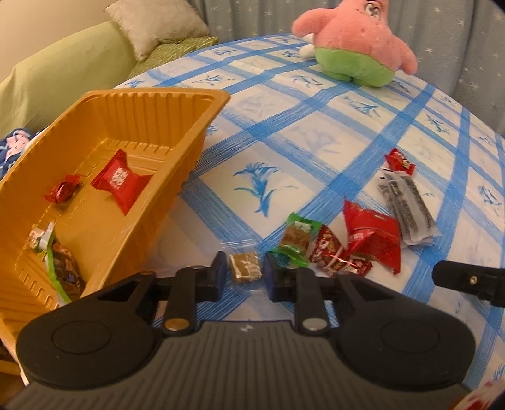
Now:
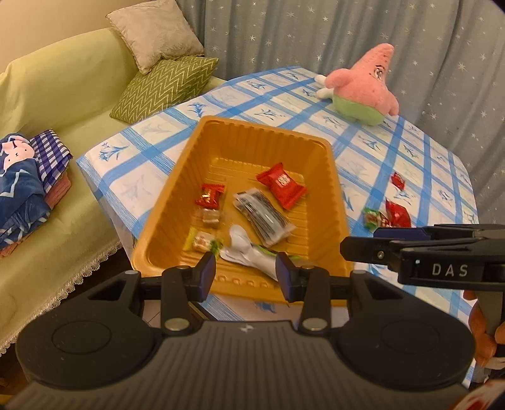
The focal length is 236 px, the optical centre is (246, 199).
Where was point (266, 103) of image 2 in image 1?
[219, 69]
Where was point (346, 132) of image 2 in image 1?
[324, 92]
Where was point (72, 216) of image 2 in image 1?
hidden
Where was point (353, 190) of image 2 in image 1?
[291, 179]
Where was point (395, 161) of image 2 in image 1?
[404, 133]
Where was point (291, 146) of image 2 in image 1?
[173, 110]
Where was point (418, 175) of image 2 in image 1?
[446, 158]
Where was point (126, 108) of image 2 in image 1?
hidden
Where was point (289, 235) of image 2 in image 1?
hidden
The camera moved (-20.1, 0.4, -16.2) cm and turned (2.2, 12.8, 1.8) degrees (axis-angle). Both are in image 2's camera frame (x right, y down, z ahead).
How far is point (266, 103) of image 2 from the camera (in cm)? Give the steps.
In image 1: (219, 69)
Lens distortion: too large to triangulate
Depth ≈ 55.3 cm
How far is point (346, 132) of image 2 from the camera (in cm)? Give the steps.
In image 1: (324, 92)
Lens distortion: too large to triangulate
Depth ≈ 51.9 cm
